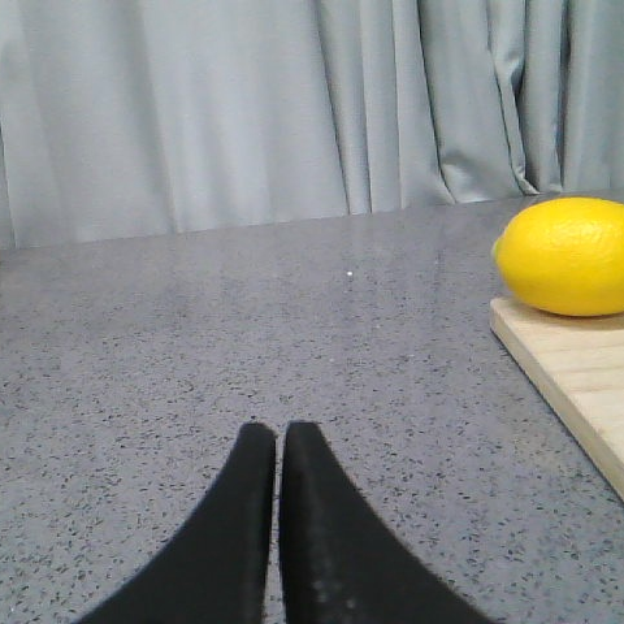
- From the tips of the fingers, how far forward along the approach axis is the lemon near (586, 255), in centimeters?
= 20.8
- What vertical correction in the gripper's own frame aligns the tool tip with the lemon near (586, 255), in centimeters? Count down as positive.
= 2.7
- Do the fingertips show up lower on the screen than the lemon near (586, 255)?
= yes
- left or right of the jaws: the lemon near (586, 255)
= right
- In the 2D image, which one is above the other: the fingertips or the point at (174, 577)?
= the fingertips
